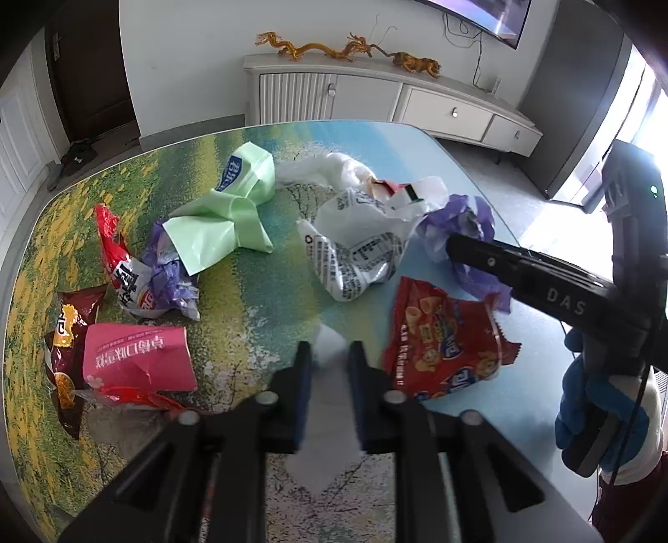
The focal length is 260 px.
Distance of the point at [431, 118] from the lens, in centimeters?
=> 98.7 centimeters
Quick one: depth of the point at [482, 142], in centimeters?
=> 113.8 centimeters
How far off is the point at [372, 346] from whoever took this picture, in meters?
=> 0.149 meters
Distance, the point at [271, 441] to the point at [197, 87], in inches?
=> 52.9 inches
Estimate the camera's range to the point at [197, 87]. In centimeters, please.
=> 81.3 centimeters
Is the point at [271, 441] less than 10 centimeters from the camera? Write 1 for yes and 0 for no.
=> 1
